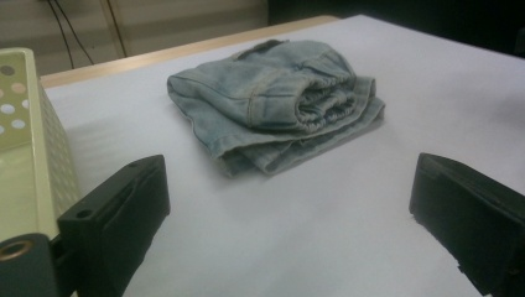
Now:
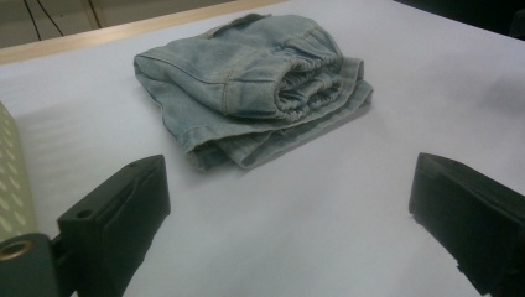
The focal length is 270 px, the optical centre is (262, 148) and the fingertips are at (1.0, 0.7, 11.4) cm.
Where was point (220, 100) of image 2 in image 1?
[245, 113]
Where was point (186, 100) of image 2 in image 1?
[214, 114]
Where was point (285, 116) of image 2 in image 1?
[304, 128]
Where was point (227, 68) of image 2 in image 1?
[251, 85]
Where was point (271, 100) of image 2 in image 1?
[292, 112]
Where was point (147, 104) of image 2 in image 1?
[179, 118]
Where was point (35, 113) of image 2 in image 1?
[81, 126]
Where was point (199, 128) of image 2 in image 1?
[228, 136]
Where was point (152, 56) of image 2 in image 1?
[185, 76]
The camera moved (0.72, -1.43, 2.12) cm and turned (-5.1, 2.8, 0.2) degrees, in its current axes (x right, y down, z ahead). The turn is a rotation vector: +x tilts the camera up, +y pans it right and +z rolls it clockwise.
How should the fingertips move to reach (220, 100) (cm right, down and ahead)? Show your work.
Match in image 1: (245, 113)
Lens distortion: small
With the camera's turn undone = (245, 113) rotated by (5.1, -2.8, -0.2) degrees = (231, 88)
Disparity in y = 88 − 100 = -12 px
Pixels from centre = 88 − 148 = -60 px
Depth = (focal length × move down − pixels from centre × move ahead) / disparity = (270 × (-1.43) − (-60) × 2.12) / (-12) = (-386.1 − (-127.2)) / (-12) = -258.9 / (-12) = 21.6 cm
Right of the camera = (x − centre x) × depth / focal length = (220 − 262) × 21.6 / 270 = -3.4 cm
Down from the camera = (y − centre y) × depth / focal length = (100 − 148) × 21.6 / 270 = -3.8 cm
From the fingertips = (right, down, depth) − fingertips = (-3.4, -3.8, 21.6) − (1.0, 0.7, 11.4) = (-4.4, -4.5, 10.2) cm
Is that point where the fingertips would close? no
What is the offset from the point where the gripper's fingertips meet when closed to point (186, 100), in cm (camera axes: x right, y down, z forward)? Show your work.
Match in image 1: (214, 114)
Lens distortion: small, but there's too little parallax to triangulate reliably
Estimated depth ≈ 22.8 cm
Right of the camera = (x − centre x) × depth / focal length = (186 − 262) × 22.8 / 270 = -6.4 cm
Down from the camera = (y − centre y) × depth / focal length = (100 − 148) × 22.8 / 270 = -4.1 cm
From the fingertips = (right, down, depth) − fingertips = (-6.4, -4.1, 22.8) − (1.0, 0.7, 11.4) = (-7.4, -4.8, 11.4) cm
Is that point where the fingertips would close? no
